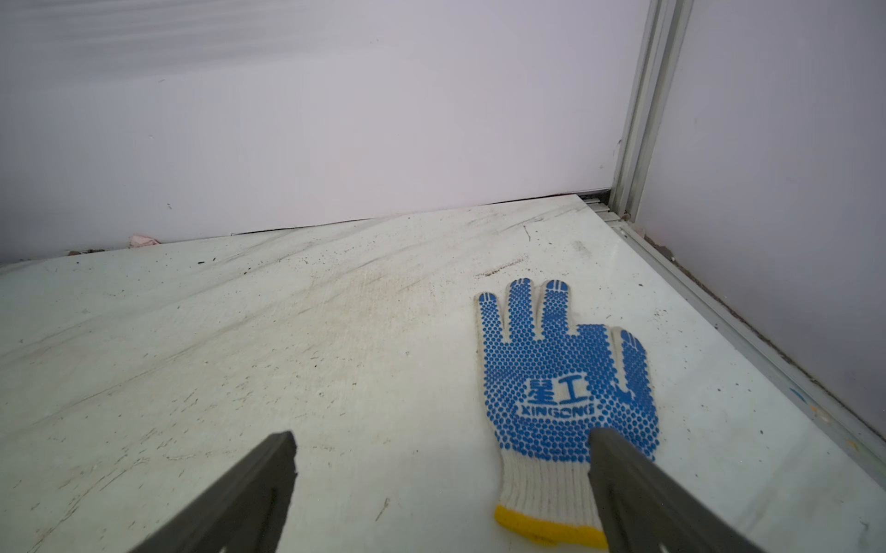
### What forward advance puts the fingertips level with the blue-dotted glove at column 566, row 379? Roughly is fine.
roughly 10 cm

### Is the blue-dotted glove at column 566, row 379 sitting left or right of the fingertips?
right

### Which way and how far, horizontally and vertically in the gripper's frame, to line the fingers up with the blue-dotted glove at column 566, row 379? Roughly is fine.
right: 9 cm, down: 7 cm

